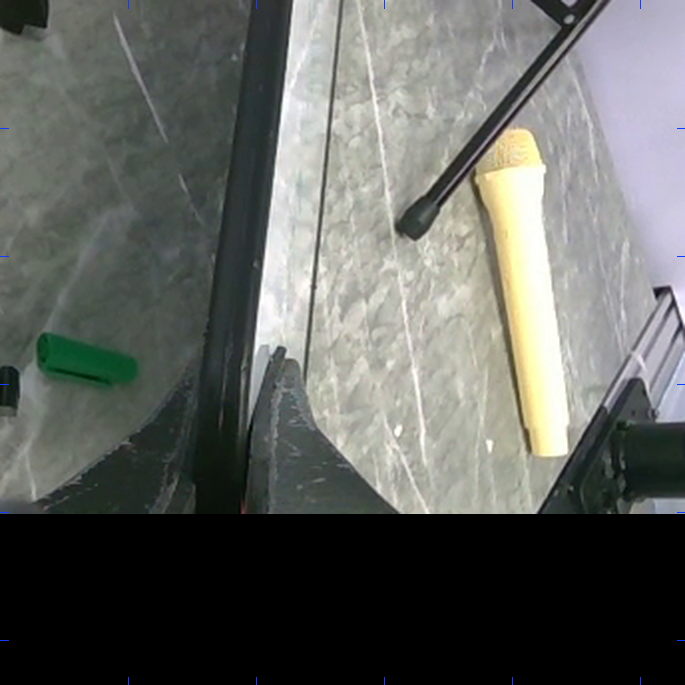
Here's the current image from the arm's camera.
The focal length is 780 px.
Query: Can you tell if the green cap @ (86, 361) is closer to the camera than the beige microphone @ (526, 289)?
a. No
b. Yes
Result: b.
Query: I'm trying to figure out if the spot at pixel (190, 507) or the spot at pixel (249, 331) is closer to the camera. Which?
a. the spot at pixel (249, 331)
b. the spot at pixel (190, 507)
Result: b.
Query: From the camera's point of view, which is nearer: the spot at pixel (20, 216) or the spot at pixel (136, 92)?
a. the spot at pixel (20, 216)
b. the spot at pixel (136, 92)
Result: a.
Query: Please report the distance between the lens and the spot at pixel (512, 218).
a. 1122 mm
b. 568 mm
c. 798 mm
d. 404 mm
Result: b.
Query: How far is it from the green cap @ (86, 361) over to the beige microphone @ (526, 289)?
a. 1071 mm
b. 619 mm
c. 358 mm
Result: c.
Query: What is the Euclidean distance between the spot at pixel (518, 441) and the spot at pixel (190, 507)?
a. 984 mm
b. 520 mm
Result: b.
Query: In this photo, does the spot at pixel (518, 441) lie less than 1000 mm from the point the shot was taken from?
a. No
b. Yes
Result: b.
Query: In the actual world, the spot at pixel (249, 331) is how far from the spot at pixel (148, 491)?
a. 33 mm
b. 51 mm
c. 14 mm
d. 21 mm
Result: a.
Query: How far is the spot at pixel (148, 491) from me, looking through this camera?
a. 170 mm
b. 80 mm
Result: b.
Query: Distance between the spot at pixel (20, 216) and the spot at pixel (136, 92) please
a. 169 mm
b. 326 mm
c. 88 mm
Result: c.
